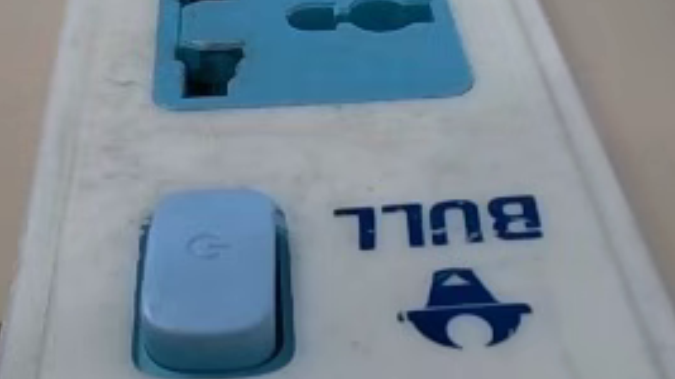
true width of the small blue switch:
1.1 cm.
